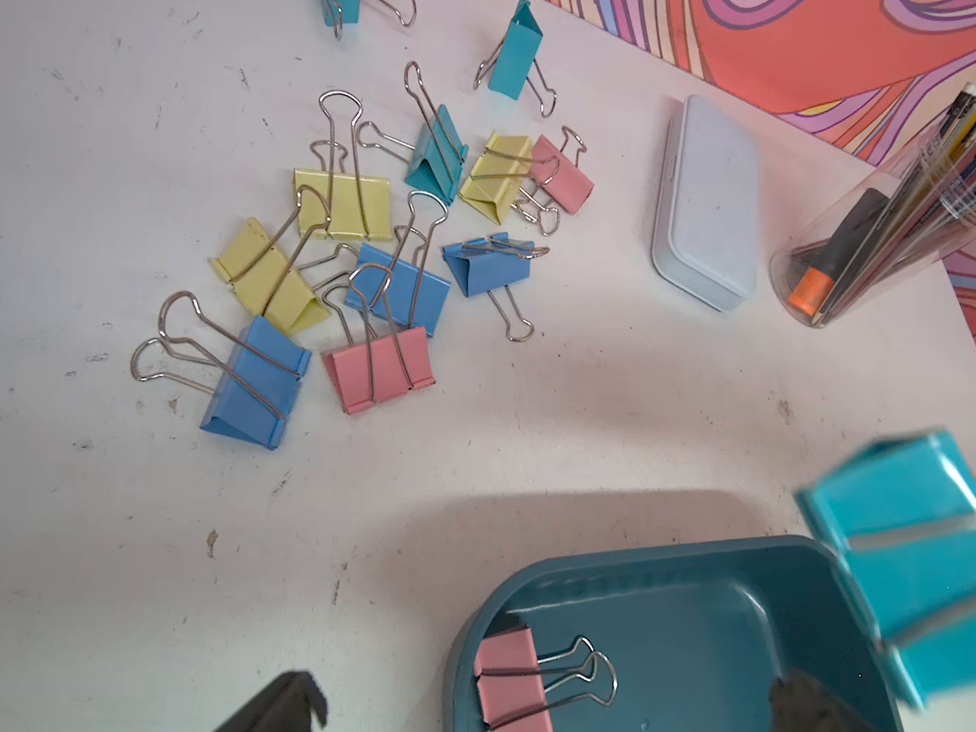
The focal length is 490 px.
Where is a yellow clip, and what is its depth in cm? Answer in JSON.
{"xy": [298, 311], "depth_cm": 24.6}
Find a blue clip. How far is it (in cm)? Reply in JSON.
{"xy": [908, 484], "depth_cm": 10.6}
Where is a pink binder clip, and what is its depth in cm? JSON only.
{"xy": [380, 369], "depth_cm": 25.9}
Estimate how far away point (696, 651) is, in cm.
29.3
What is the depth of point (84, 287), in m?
0.224
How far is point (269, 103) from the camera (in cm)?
29.7
